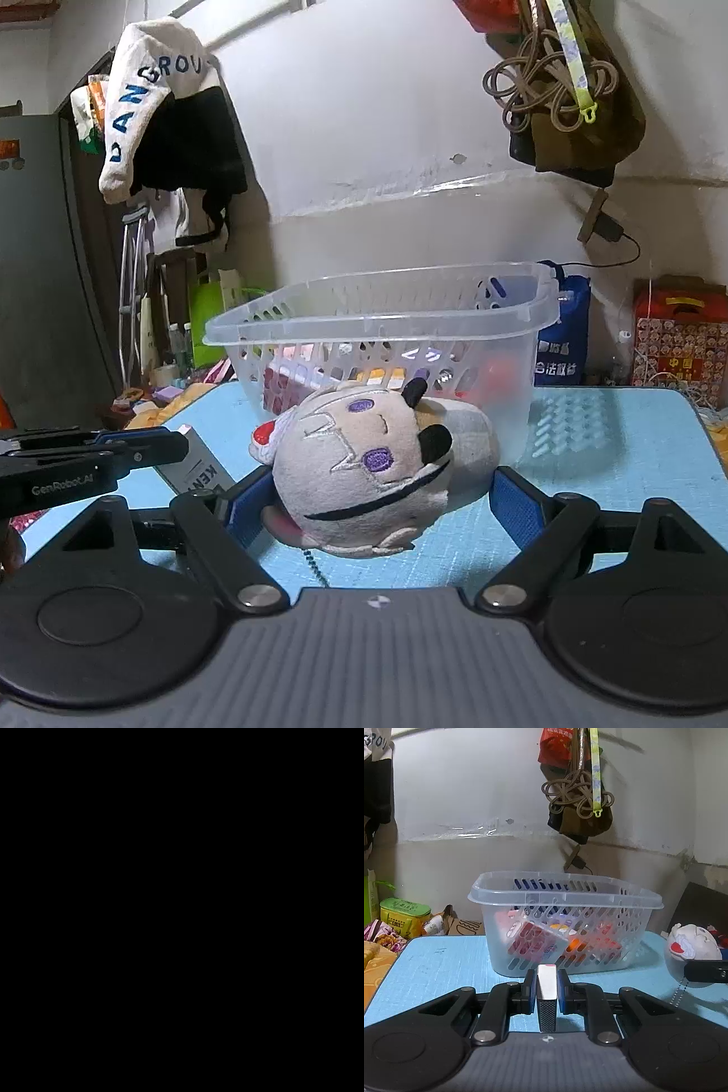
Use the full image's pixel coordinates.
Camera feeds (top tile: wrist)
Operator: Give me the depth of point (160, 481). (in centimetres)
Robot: Its depth is about 35.7 centimetres.
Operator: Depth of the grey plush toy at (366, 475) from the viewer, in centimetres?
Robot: Depth: 11.0 centimetres.
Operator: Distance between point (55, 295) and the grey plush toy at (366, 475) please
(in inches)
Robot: I'd say 100.1 inches.
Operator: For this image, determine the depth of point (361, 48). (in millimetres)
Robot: 902 millimetres or so.
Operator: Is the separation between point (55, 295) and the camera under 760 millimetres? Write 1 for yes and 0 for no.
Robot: 0
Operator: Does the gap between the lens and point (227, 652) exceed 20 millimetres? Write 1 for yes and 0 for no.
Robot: 1
